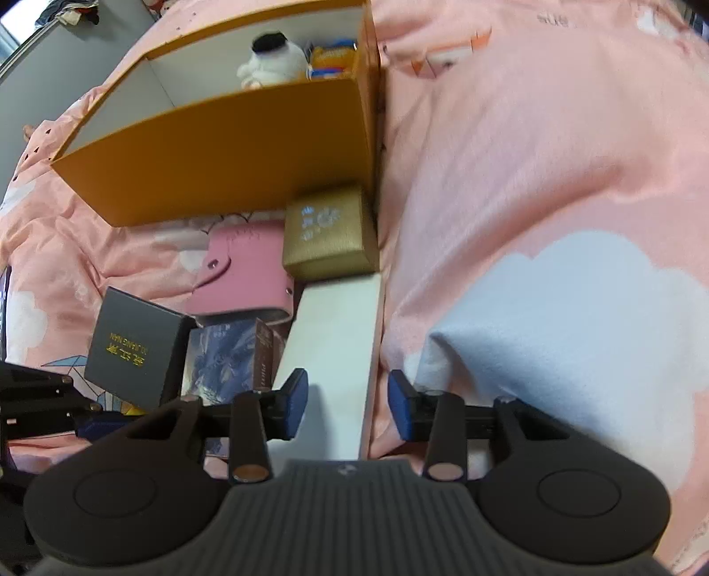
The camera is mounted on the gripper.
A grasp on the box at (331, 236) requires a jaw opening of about 2.5 inches.
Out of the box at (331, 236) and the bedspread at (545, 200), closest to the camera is the bedspread.
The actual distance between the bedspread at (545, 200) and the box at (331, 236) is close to 5.3 inches.
